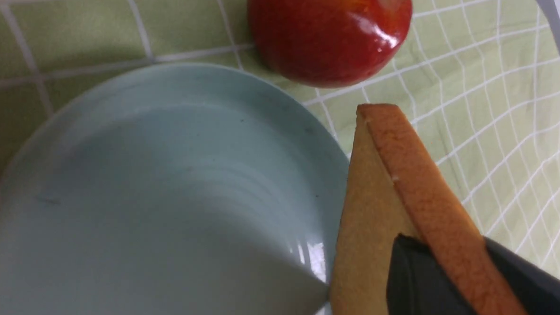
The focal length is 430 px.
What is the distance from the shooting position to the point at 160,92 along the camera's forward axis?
0.167m

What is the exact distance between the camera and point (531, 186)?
449 mm

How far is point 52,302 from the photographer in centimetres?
13.3

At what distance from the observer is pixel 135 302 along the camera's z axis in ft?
0.497

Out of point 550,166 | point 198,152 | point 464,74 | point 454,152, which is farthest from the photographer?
point 550,166

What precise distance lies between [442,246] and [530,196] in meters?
0.404

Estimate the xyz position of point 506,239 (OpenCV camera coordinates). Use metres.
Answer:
(0.201, 0.073, 0.382)

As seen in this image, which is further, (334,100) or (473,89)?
(473,89)

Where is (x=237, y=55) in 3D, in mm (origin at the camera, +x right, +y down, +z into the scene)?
(-21, -51, 212)

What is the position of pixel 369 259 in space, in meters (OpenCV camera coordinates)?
(0.030, 0.034, 0.141)

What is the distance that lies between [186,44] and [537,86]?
429 millimetres

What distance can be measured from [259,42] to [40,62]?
9.3 cm

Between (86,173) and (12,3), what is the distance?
6.3 centimetres

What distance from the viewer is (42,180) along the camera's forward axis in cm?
13.6

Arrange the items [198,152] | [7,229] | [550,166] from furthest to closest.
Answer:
[550,166]
[198,152]
[7,229]

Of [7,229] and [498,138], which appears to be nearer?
[7,229]

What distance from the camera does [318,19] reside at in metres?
0.178

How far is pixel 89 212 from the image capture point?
14.7 cm

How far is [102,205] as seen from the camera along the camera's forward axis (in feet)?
0.494

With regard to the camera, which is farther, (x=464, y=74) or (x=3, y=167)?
(x=464, y=74)

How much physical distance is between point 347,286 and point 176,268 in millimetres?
70

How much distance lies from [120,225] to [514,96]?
44.5 centimetres

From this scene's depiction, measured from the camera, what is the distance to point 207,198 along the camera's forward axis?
18.1 cm
